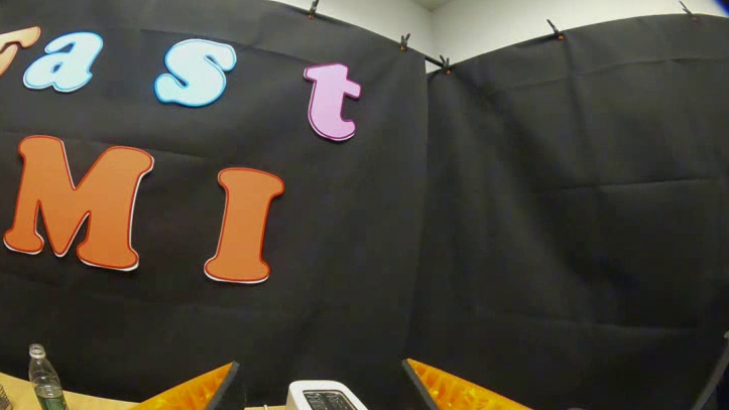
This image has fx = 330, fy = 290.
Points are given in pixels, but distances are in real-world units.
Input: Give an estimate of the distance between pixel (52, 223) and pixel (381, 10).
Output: 193.9 centimetres.
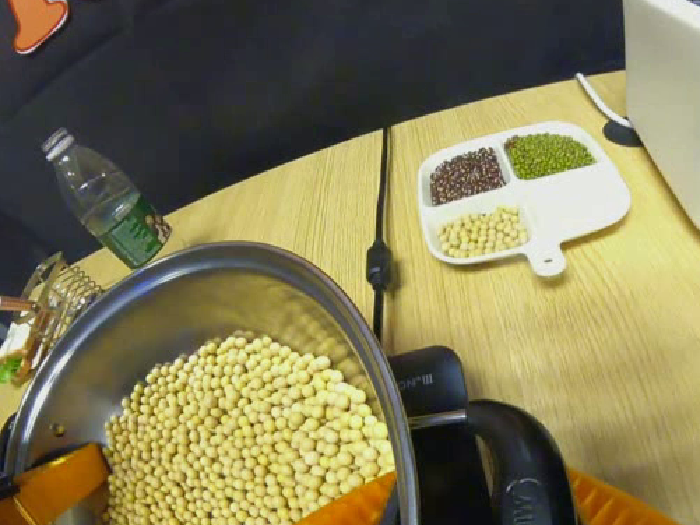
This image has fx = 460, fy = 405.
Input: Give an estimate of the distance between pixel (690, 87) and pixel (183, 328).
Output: 31.9 centimetres.
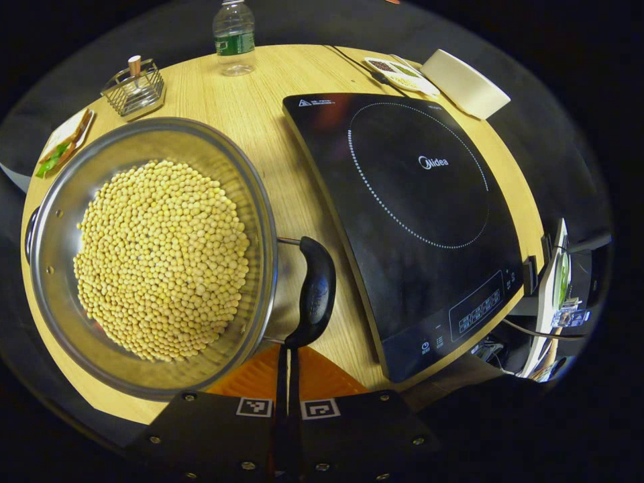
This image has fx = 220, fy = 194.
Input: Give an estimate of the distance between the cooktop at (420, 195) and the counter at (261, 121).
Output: 19.2 centimetres.
